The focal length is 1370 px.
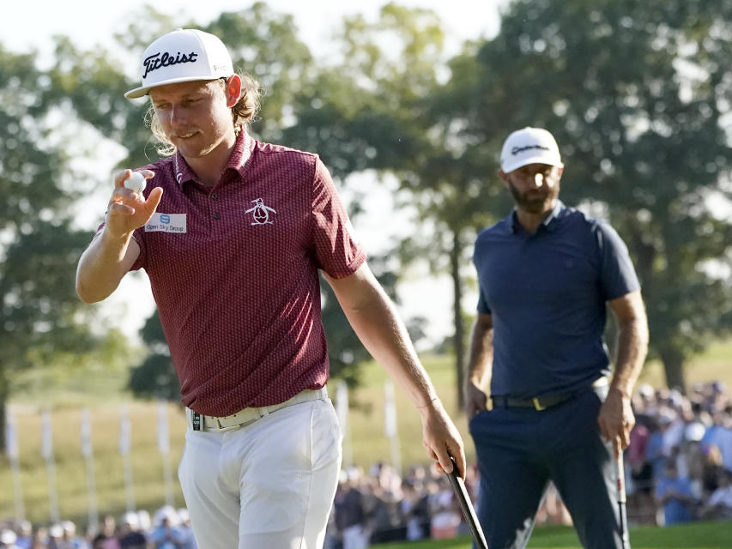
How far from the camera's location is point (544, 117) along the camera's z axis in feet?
137

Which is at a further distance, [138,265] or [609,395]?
[609,395]

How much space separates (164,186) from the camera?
471cm

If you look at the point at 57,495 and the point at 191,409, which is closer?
the point at 191,409

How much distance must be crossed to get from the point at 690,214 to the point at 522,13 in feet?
26.6

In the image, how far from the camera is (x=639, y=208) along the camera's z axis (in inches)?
1629

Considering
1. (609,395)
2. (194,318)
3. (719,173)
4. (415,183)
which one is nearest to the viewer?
(194,318)

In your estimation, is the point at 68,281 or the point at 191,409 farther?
the point at 68,281

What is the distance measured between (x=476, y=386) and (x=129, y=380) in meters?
41.7

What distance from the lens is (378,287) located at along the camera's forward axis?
15.7 feet

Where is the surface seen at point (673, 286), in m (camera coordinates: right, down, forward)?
(9.32, 0.38, 41.61)

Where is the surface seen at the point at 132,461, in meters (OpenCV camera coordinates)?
(-9.26, 7.41, 54.61)

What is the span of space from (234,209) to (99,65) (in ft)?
163

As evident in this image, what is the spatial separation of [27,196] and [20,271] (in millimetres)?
2912

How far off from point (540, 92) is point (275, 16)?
39.0ft

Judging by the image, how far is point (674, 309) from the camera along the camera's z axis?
41080 mm

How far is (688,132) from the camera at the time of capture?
41014 mm

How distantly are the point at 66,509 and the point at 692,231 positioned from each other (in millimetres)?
23622

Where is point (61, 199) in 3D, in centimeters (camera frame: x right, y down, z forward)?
(-1178, -290, 5323)

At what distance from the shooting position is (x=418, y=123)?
47.8 metres

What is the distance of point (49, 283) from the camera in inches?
2076

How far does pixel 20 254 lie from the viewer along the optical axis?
2053 inches

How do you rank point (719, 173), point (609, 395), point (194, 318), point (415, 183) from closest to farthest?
point (194, 318) → point (609, 395) → point (719, 173) → point (415, 183)
